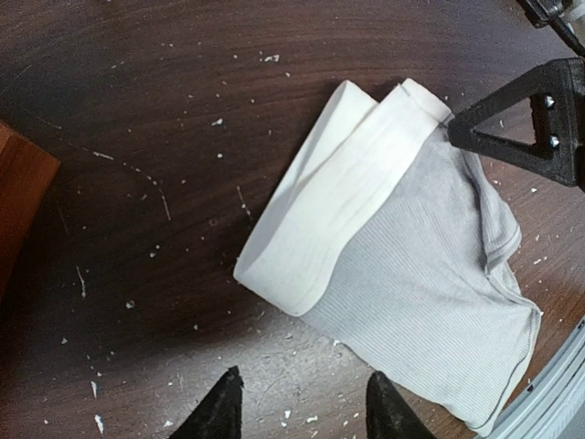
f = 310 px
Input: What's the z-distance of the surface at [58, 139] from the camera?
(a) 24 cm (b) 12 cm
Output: (b)
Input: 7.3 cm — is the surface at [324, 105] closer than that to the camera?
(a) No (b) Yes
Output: (a)
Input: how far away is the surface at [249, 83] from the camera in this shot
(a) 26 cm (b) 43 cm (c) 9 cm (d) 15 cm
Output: (d)
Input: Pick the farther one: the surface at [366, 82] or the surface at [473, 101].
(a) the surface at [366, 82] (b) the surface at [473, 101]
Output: (b)
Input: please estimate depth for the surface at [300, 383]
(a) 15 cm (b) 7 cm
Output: (a)
